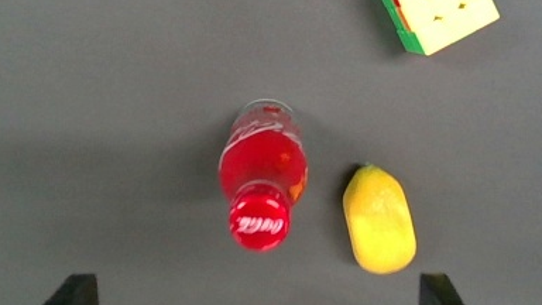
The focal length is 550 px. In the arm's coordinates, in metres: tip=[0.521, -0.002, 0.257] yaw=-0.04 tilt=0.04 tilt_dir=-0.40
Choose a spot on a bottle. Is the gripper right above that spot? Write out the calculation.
Bottle: pixel (263, 172)
Where the gripper would land: (261, 176)
Error right in the image ≈ 0.000 m
Error up in the image ≈ -0.005 m
Image right, in the arm's axes = (cos(yaw), sin(yaw)) = (cos(-0.04), sin(-0.04)) = (0.999, -0.040)
Image up, in the arm's axes = (-sin(yaw), cos(yaw)) = (0.040, 0.999)
Move = error right × image right + error up × image up = 0.000 × (0.999, -0.040) + (-0.005) × (0.040, 0.999) = (0.000, -0.005) m
Target = tip + move = (0.521, -0.002) + (0.000, -0.005) = (0.521, -0.007) m
Length of the move = √(0.000² + (-0.005)²) = 0.005 m
Lined up (within 0.02 m)? 0.005 < 0.02, so yes
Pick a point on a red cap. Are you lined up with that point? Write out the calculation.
Red cap: pixel (260, 208)
Where the gripper would land: (261, 176)
Error right in the image ≈ -0.001 m
Error up in the image ≈ -0.010 m
Image right, in the arm's axes = (cos(yaw), sin(yaw)) = (cos(-0.04), sin(-0.04)) = (0.999, -0.040)
Image up, in the arm's axes = (-sin(yaw), cos(yaw)) = (0.040, 0.999)
Move = error right × image right + error up × image up = -0.001 × (0.999, -0.040) + (-0.010) × (0.040, 0.999) = (-0.001, -0.010) m
Target = tip + move = (0.521, -0.002) + (-0.001, -0.010) = (0.520, -0.012) m
Length of the move = √((-0.001)² + (-0.010)²) = 0.010 m
Lined up (within 0.02 m)? 0.010 < 0.02, so yes
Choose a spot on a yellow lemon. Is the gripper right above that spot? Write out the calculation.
Yellow lemon: pixel (376, 209)
Where the gripper would land: (261, 176)
Error right in the image ≈ 0.079 m
Error up in the image ≈ -0.064 m
Image right, in the arm's axes = (cos(yaw), sin(yaw)) = (cos(-0.04), sin(-0.04)) = (0.999, -0.040)
Image up, in the arm's axes = (-sin(yaw), cos(yaw)) = (0.040, 0.999)
Move = error right × image right + error up × image up = 0.079 × (0.999, -0.040) + (-0.064) × (0.040, 0.999) = (0.076, -0.067) m
Target = tip + move = (0.521, -0.002) + (0.076, -0.067) = (0.597, -0.069) m
Length of the move = √(0.076² + (-0.067)²) = 0.101 m
Lined up (within 0.02 m)? 0.101 ≥ 0.02, so no
